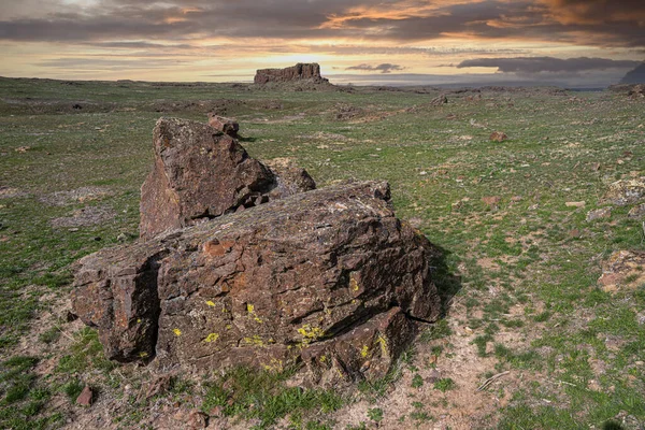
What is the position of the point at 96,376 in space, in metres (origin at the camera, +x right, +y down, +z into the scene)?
(-7.18, 5.14, 12.42)

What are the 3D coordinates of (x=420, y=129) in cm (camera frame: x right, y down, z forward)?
(1496, -1299, 5950)

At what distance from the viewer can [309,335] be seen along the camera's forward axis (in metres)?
11.6

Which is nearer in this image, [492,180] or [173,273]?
[173,273]

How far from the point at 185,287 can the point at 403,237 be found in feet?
23.2

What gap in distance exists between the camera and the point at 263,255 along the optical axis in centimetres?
1153

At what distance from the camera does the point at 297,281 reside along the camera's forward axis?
11406 mm

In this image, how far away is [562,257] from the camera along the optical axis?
16172 millimetres

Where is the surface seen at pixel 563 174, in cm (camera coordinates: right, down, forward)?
(1592, -266, 2581)

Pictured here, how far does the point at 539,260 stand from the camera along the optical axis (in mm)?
16422

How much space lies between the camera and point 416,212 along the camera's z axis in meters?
24.4

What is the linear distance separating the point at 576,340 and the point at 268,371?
9.27 meters

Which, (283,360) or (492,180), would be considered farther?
(492,180)

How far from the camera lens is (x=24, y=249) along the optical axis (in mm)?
21062

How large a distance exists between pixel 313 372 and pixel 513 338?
6551 millimetres

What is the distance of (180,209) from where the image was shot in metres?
16.2

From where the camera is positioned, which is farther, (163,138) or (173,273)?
(163,138)

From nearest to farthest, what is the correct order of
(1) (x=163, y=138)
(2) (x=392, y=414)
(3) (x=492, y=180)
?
(2) (x=392, y=414), (1) (x=163, y=138), (3) (x=492, y=180)

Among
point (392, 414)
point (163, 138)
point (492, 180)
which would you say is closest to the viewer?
point (392, 414)

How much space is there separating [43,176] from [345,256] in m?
37.9

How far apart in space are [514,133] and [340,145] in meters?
20.8

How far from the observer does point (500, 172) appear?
29.2 meters

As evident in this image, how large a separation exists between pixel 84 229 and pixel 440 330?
72.1ft
